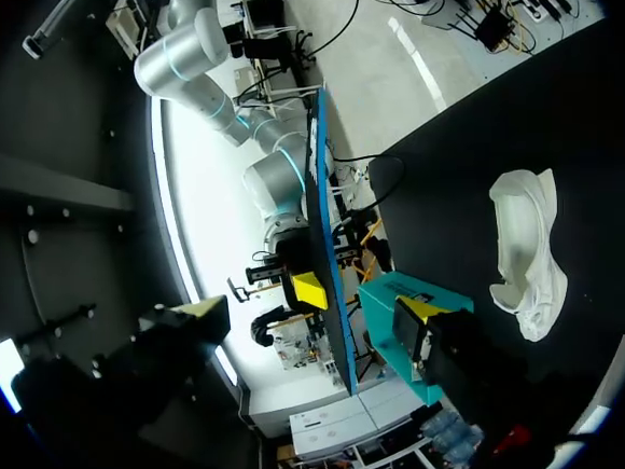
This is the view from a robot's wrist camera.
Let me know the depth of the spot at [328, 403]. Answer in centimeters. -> 273.9 centimeters
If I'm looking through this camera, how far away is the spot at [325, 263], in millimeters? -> 158 millimeters
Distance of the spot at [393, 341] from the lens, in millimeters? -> 790 millimeters
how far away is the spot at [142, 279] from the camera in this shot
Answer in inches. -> 99.5 inches
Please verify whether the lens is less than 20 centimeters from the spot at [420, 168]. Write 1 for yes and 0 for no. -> 0
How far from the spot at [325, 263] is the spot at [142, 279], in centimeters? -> 344.5 centimeters
